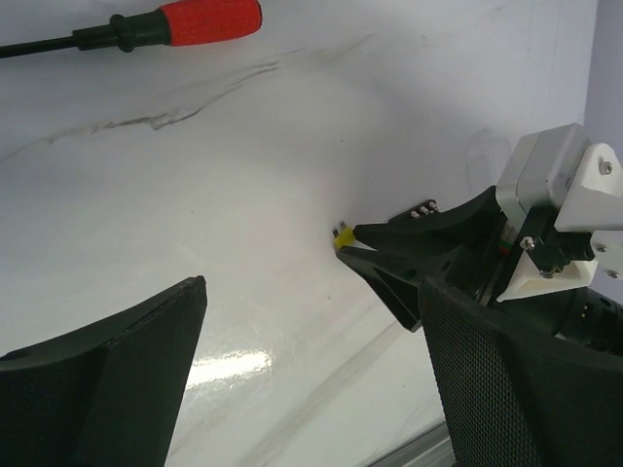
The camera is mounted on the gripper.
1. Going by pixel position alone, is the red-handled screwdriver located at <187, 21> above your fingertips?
yes
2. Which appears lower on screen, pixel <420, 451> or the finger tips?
pixel <420, 451>
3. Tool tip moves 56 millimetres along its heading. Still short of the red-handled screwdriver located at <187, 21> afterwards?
yes
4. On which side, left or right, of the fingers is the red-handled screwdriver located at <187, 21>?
left
